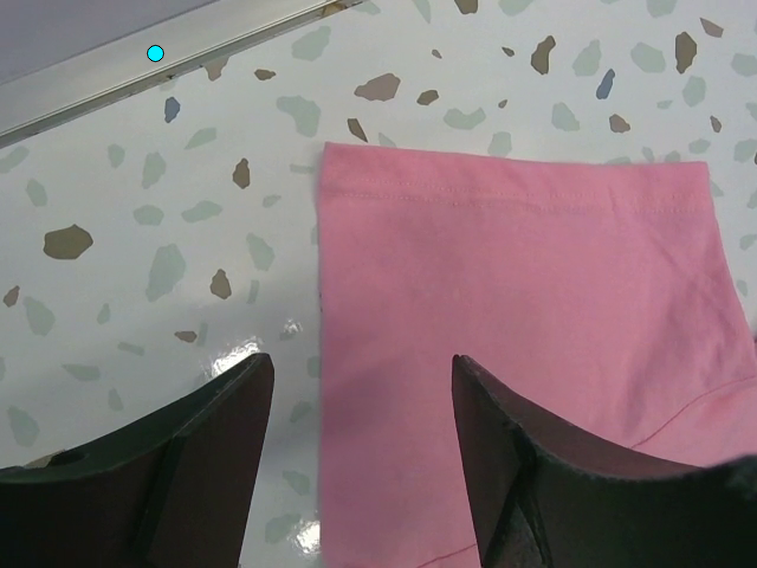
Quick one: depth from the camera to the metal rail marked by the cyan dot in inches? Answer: 7.9 inches
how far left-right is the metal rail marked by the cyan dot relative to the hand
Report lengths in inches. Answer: left by 3.6 inches
